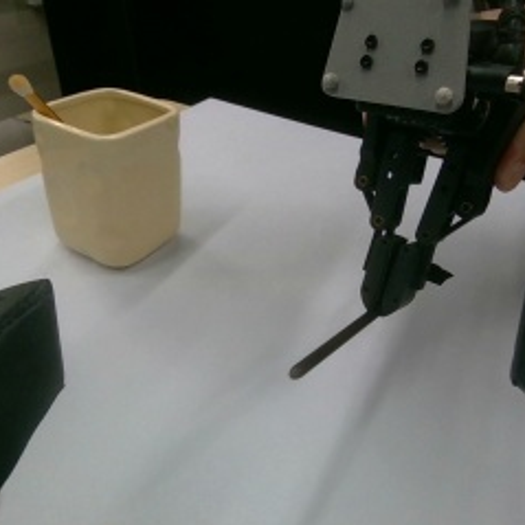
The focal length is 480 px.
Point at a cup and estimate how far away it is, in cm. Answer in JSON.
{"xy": [106, 179], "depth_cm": 31.5}
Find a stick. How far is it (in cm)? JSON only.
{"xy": [34, 97], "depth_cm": 31.5}
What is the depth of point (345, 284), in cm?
37.3
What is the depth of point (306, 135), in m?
0.608
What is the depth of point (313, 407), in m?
0.278
